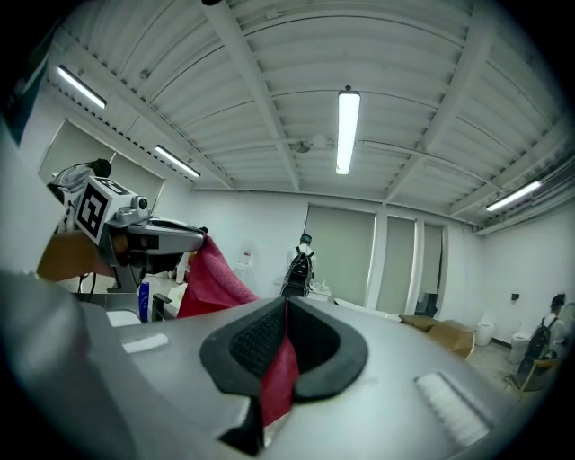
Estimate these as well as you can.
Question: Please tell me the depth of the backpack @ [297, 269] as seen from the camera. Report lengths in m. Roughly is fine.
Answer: 1.74 m

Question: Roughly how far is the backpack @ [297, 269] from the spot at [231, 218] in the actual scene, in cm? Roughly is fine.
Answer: 234 cm

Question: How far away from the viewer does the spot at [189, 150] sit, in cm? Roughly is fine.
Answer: 193 cm

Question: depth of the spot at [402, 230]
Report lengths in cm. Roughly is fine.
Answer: 236 cm

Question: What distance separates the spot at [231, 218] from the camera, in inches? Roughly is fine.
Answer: 128 in

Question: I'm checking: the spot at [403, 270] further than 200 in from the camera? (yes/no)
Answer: No

